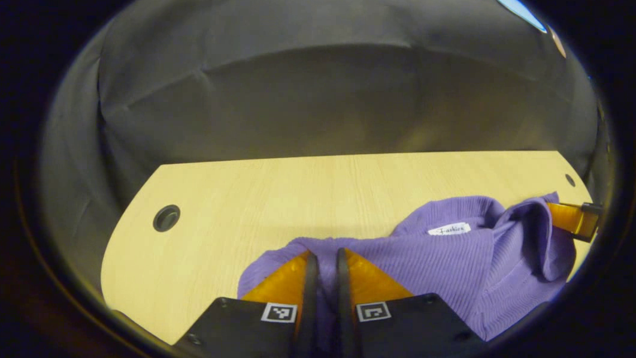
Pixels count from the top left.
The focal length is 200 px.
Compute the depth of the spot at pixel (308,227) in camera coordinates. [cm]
21.1cm
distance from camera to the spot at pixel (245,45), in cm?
19.2cm
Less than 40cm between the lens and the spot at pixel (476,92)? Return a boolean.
True
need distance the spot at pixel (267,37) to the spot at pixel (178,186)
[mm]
312mm
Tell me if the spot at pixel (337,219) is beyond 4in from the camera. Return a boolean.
True
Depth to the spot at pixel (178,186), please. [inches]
11.0in
